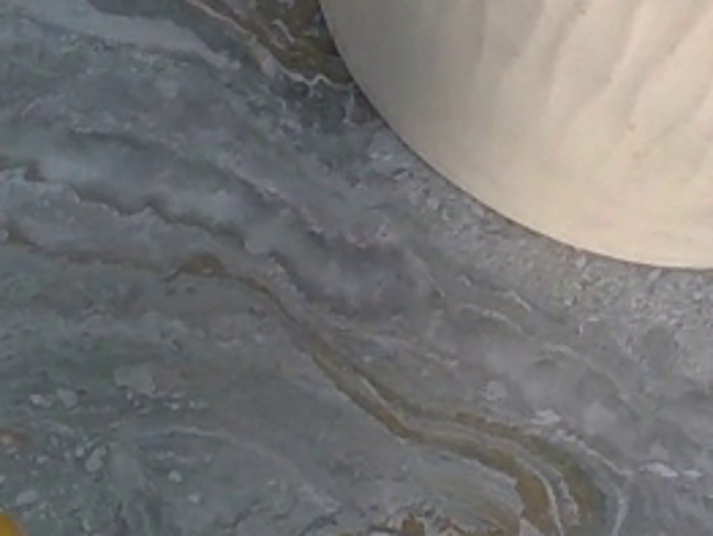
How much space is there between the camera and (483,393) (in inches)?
11.11

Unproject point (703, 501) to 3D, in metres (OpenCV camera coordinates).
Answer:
(0.091, 0.062, 0.276)

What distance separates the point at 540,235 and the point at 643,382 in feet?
0.168

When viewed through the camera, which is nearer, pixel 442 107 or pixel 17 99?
pixel 442 107

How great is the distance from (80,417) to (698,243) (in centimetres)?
16.5

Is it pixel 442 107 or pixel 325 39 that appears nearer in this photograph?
pixel 442 107

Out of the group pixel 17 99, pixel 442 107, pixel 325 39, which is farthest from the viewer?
pixel 325 39

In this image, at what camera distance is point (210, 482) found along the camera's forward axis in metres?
0.264

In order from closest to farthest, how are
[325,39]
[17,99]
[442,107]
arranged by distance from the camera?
[442,107]
[17,99]
[325,39]

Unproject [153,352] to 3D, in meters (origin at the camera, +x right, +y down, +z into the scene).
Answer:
(-0.048, 0.020, 0.277)

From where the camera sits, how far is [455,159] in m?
0.298

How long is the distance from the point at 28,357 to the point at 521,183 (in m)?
0.129

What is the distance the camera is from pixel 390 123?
313 mm

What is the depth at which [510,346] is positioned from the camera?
28.9 centimetres

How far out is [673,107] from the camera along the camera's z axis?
22.9 cm

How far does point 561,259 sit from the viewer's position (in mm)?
303

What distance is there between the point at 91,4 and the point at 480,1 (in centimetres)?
13.6

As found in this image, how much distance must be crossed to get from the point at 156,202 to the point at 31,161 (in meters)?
0.034

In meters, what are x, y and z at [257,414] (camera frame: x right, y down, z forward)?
(-0.023, 0.035, 0.273)

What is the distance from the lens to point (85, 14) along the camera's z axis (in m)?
0.320

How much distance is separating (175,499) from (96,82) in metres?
0.119

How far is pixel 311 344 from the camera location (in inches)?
11.13
